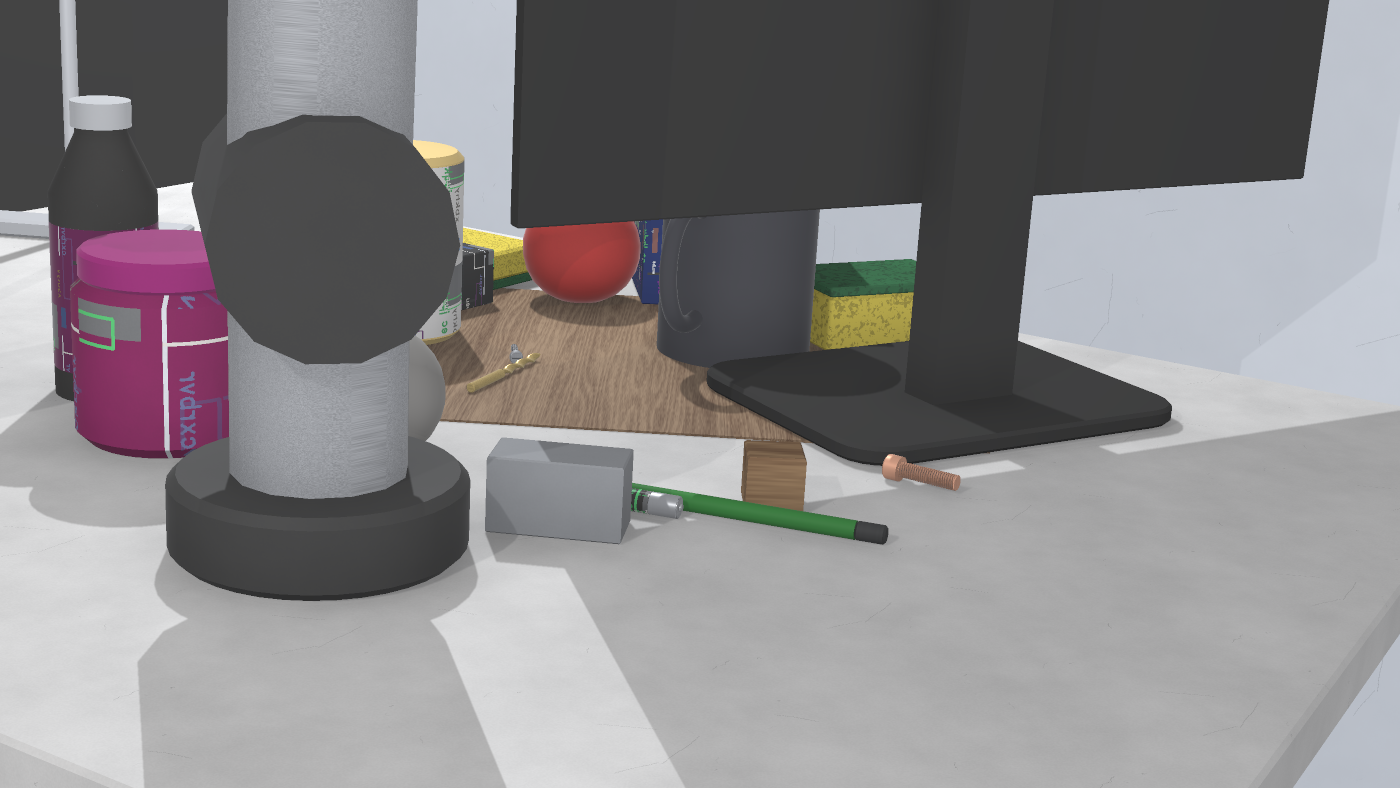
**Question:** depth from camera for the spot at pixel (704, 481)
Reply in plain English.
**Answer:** Measured from the camera, the spot at pixel (704, 481) is 0.935 m away.

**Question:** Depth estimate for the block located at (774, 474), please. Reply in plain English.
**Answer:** The distance from the camera to the block located at (774, 474) is 0.891 m.

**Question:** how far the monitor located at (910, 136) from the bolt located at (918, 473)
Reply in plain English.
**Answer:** Measured in 3D, the distance from the monitor located at (910, 136) to the bolt located at (918, 473) is 0.189 m.

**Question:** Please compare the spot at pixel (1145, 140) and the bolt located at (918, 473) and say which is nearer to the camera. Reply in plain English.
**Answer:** Comparing the spot at pixel (1145, 140) and the bolt located at (918, 473), the smaller distance from the camera belongs to the bolt located at (918, 473).

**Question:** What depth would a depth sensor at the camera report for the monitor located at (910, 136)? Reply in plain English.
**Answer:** The picture puts the monitor located at (910, 136) at a depth of 1.018 m.

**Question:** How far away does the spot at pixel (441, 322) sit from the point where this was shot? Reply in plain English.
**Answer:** In camera coordinates, the spot at pixel (441, 322) has a depth of 1.135 m.

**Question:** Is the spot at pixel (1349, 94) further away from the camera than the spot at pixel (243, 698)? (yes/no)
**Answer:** Yes

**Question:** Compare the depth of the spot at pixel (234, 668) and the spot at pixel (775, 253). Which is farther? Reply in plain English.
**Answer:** Seen from the camera, of the spot at pixel (234, 668) and the spot at pixel (775, 253) the further one is the spot at pixel (775, 253).

